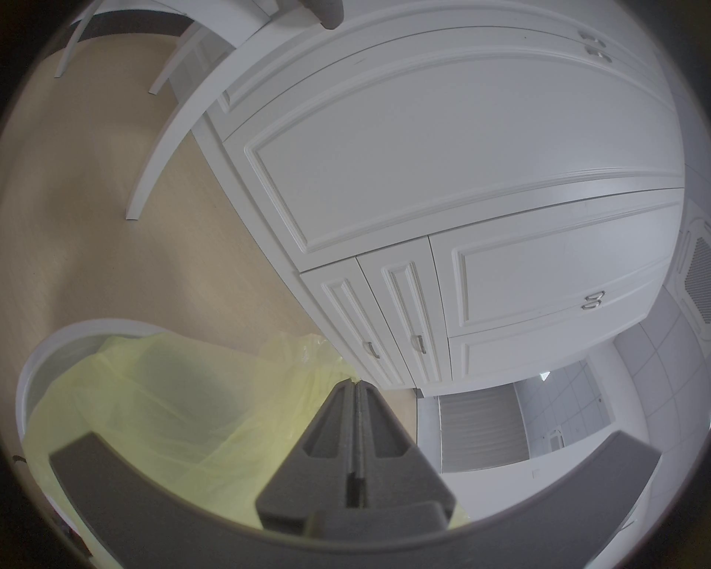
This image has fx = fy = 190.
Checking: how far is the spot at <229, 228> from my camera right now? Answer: about 433 mm
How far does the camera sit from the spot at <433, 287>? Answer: about 497 mm
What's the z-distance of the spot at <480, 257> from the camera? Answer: about 422 mm
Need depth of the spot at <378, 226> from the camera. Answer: about 423 mm
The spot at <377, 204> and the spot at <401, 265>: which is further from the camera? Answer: the spot at <401, 265>
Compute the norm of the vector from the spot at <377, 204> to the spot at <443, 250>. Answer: about 192 mm
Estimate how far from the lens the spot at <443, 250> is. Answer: about 431 mm
